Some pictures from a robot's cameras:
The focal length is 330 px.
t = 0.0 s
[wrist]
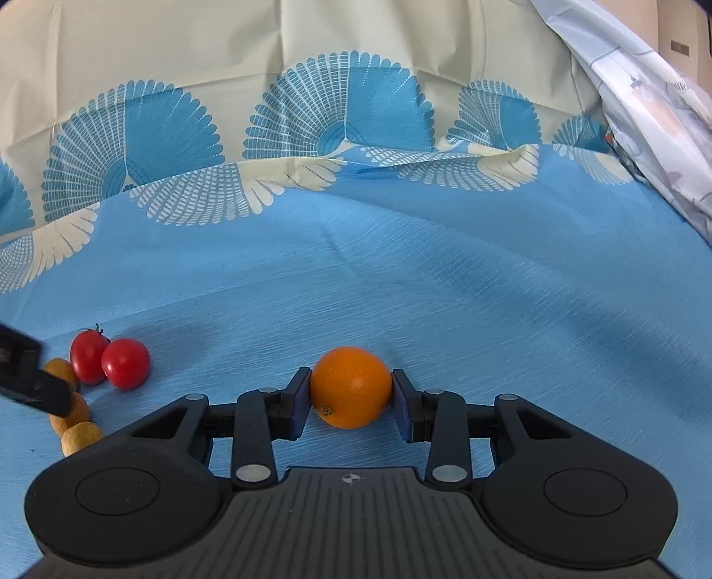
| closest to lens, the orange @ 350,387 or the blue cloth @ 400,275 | orange |
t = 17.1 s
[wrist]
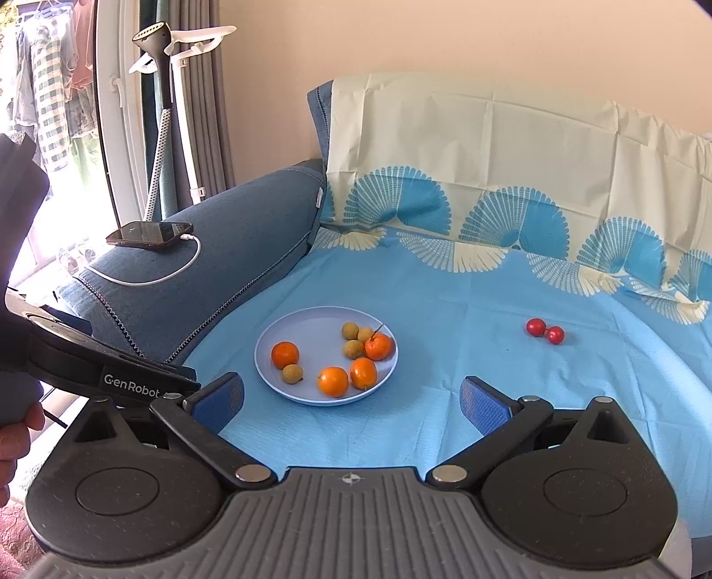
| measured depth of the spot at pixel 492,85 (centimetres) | 61 |
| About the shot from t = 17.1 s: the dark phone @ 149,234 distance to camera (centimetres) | 45 |
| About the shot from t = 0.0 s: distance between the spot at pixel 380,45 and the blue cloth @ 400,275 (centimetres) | 34 |
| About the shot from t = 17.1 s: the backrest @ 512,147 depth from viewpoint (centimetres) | 64 |
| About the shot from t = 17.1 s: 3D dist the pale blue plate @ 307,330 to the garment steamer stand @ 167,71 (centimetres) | 80 |
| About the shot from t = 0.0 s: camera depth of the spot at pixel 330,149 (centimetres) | 41 |
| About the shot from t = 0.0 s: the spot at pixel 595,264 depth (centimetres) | 24 |
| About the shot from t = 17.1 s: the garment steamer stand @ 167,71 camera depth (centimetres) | 64 |
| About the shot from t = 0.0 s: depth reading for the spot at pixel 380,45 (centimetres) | 35 |
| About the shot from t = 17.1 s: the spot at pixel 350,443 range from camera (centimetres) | 36 |
